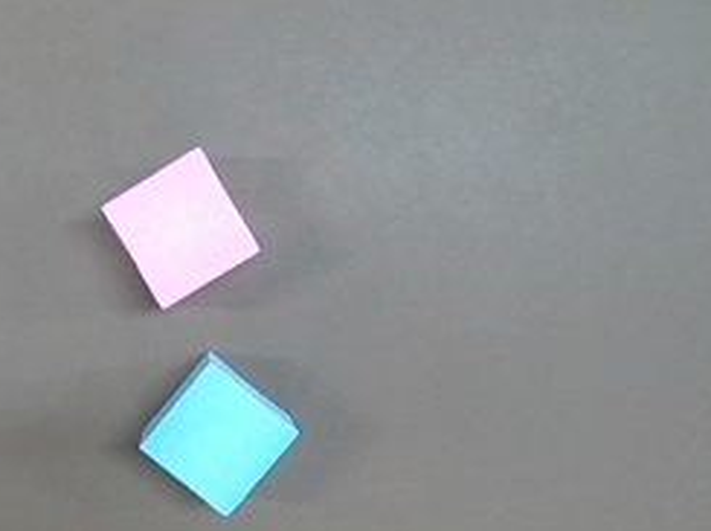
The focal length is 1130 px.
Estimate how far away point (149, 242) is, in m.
0.575
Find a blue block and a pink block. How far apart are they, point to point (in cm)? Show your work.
Blue block: pixel (216, 436), depth ≈ 59.0 cm
Pink block: pixel (181, 227), depth ≈ 57.4 cm
Gap in the image plane ≈ 10.8 cm
Depth gap = 59.0 - 57.4 = 1.6 cm
Distance = √(gap in the image plane² + depth gap²) = √(10.8² + 1.6²) = 10.9 cm
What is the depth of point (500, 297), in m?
0.633
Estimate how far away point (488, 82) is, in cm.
61.5
